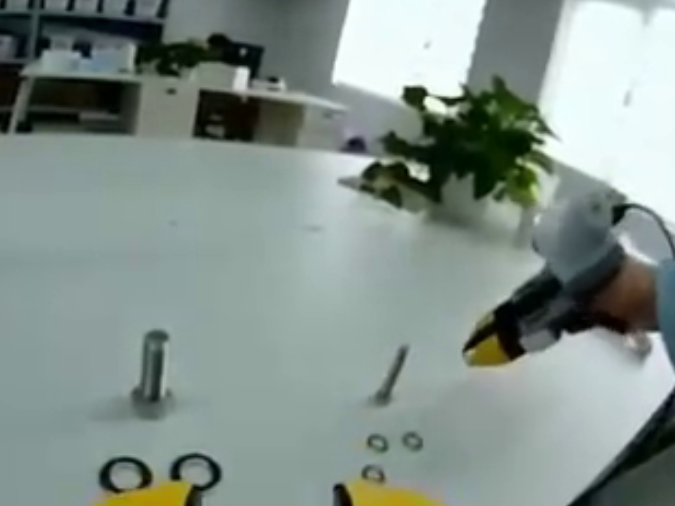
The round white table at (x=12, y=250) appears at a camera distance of 0.460 meters.
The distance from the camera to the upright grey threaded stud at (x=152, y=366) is 0.308 meters.
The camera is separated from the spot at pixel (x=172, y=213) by 0.694 meters.
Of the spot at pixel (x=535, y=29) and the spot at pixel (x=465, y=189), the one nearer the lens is the spot at pixel (x=465, y=189).
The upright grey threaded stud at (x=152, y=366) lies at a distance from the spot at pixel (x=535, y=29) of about 3.054 meters.
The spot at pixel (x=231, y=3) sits 5.109 meters from the camera.
